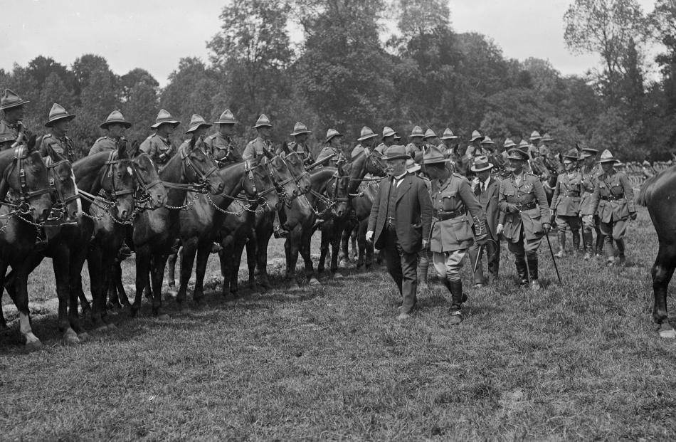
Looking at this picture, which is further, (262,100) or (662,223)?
(262,100)

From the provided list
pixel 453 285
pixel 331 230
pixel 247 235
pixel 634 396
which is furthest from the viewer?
pixel 331 230

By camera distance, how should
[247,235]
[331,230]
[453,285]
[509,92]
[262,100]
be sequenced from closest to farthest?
[453,285]
[247,235]
[331,230]
[262,100]
[509,92]

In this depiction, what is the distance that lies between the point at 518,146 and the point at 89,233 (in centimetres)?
1331

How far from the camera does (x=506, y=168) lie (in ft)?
45.4

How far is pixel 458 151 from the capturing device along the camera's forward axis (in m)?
19.3

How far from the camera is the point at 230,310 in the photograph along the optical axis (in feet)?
37.8

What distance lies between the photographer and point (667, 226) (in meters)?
8.62

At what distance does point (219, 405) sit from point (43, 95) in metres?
65.1

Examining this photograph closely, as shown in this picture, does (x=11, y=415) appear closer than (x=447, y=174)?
Yes

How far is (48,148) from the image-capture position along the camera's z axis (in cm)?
865

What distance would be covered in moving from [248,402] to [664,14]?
61.5m

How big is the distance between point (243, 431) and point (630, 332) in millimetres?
5257

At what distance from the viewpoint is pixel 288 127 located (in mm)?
51062

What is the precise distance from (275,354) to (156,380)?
155cm

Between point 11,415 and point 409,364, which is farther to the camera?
point 409,364

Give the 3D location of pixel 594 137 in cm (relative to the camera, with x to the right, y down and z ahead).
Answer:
(2175, -712, 5634)

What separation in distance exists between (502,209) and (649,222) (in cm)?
1430

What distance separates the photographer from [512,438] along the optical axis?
533cm

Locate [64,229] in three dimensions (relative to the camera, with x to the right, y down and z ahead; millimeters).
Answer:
(-3804, 119, 9242)

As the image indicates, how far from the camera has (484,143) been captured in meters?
19.6

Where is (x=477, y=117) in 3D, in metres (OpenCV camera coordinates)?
(13.58, -10.07, 64.88)

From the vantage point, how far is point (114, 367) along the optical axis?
7.69m
